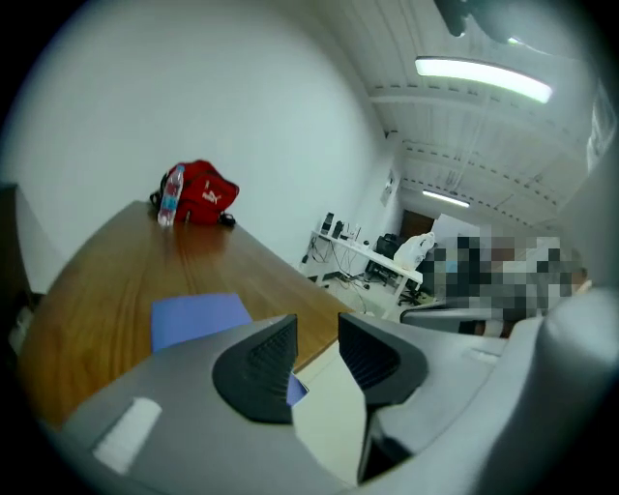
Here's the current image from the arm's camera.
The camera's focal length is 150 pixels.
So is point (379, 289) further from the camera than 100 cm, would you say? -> Yes
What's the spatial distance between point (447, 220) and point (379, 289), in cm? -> Roughly 305.2 cm
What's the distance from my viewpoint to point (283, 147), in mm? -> Roughly 968 mm
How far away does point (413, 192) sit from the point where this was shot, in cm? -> Roughly 389.9 cm
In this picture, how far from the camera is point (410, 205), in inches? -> Roughly 161.5 in
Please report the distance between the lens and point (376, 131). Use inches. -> Roughly 70.1 in
